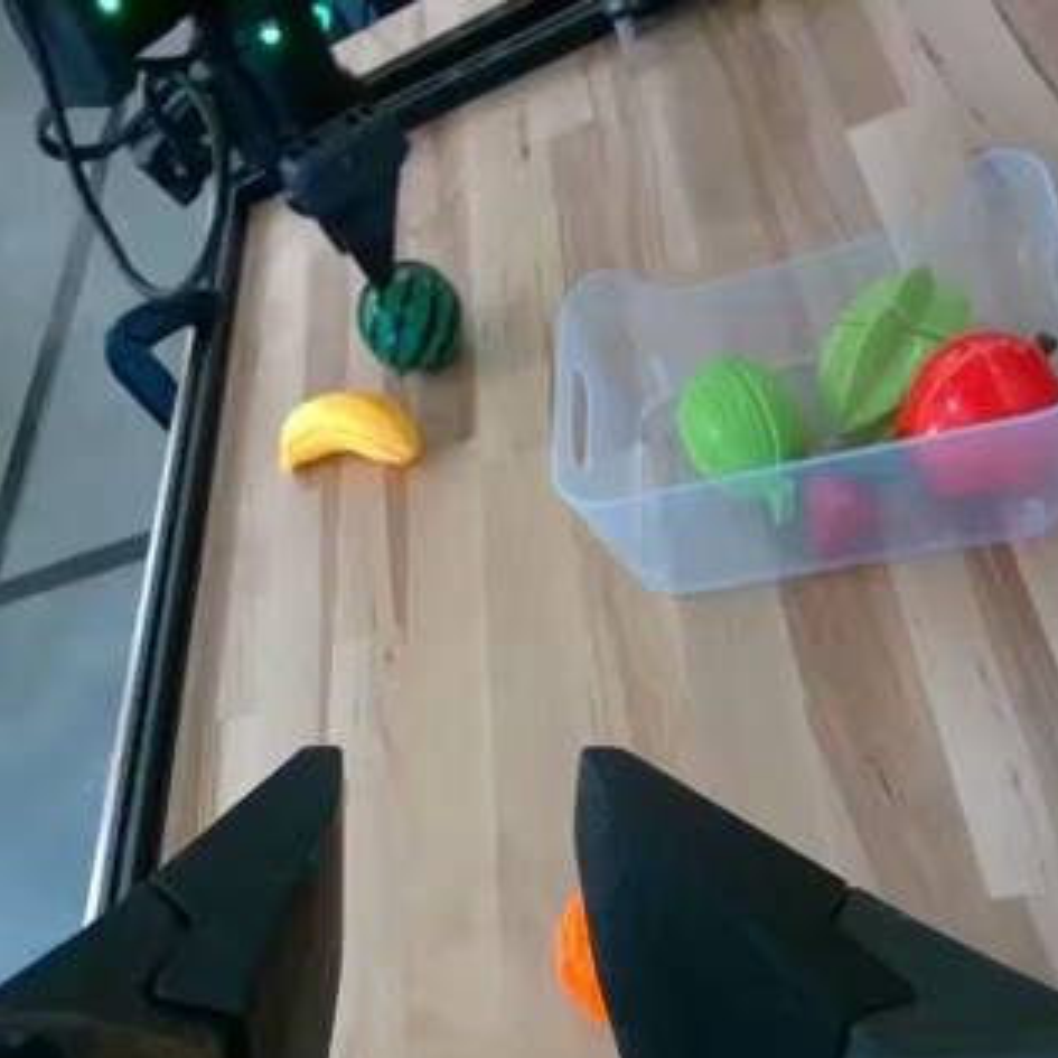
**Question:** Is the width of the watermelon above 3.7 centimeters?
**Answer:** yes

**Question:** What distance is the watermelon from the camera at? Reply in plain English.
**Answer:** The camera's distance to the watermelon comes out to 61.0 centimeters.

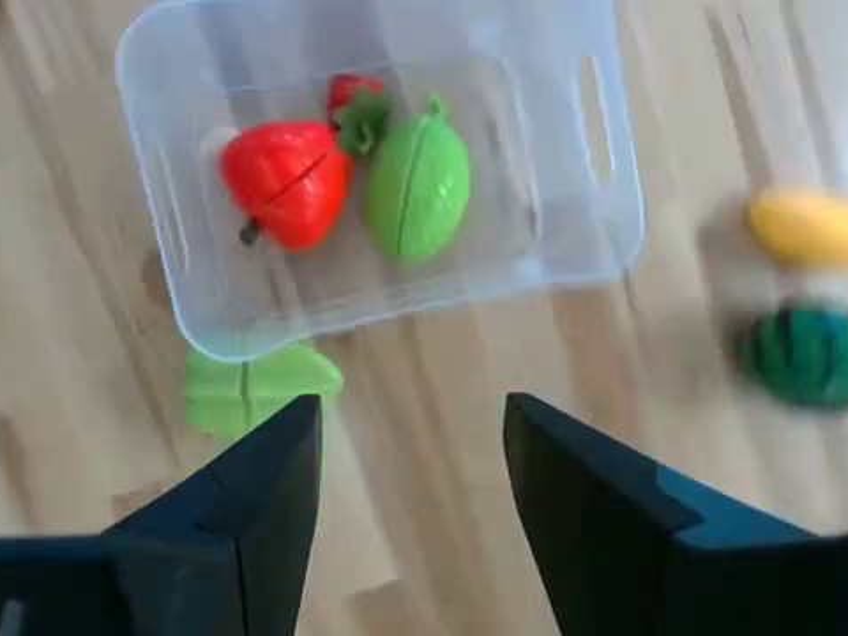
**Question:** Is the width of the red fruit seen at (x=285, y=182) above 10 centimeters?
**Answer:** no

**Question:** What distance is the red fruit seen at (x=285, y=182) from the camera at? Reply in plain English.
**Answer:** The camera's distance to the red fruit seen at (x=285, y=182) comes out to 25.7 centimeters.

